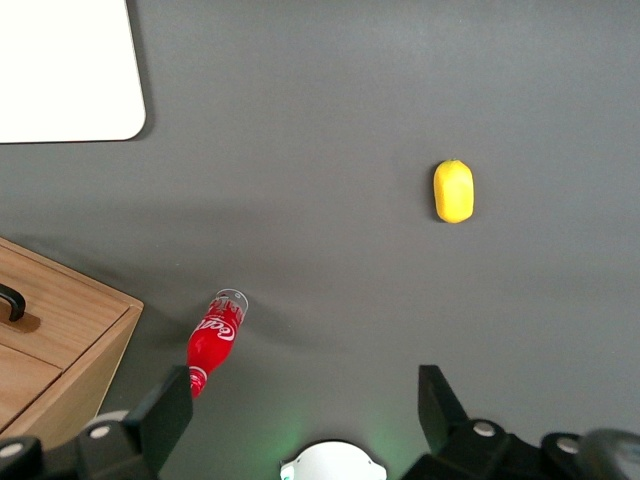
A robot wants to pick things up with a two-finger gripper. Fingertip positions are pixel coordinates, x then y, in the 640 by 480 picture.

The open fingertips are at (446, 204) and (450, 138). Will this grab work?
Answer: No

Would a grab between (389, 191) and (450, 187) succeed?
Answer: No

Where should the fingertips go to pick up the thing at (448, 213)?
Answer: [[422, 199], [478, 180]]

